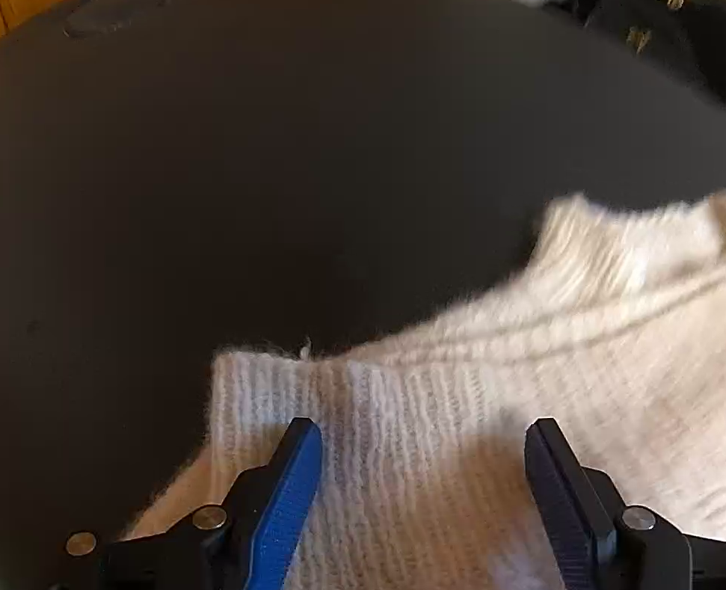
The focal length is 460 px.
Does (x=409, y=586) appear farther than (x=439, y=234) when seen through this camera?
No

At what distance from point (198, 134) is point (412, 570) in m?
0.225

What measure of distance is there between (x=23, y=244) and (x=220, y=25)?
22.5cm

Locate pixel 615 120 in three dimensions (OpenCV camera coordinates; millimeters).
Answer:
(153, -112, 244)

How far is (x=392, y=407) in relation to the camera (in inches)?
4.94

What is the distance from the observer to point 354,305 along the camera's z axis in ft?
0.555

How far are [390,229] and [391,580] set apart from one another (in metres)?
0.133

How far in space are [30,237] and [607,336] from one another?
266 mm

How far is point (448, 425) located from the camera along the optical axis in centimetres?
12.2

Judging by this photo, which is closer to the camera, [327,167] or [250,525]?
[250,525]

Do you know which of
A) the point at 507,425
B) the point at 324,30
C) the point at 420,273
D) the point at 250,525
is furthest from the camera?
the point at 324,30

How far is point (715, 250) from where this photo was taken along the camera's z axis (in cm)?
16.8

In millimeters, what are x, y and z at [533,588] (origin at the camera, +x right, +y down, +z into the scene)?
(40, 71, 92)

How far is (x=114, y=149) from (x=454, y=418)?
23.0cm

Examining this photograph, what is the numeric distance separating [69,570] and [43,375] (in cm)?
12.4

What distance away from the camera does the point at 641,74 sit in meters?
0.288

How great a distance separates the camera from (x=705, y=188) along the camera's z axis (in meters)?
0.215

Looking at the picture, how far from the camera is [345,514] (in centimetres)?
10.8

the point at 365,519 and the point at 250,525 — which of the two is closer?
the point at 250,525

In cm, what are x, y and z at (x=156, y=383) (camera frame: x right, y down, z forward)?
(-7.5, 3.0, 15.4)

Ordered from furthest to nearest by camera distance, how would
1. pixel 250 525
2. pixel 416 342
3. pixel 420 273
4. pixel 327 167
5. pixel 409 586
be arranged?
pixel 327 167
pixel 420 273
pixel 416 342
pixel 409 586
pixel 250 525

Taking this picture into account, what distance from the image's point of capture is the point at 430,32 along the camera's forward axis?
0.296m

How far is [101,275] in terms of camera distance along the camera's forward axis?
181 millimetres
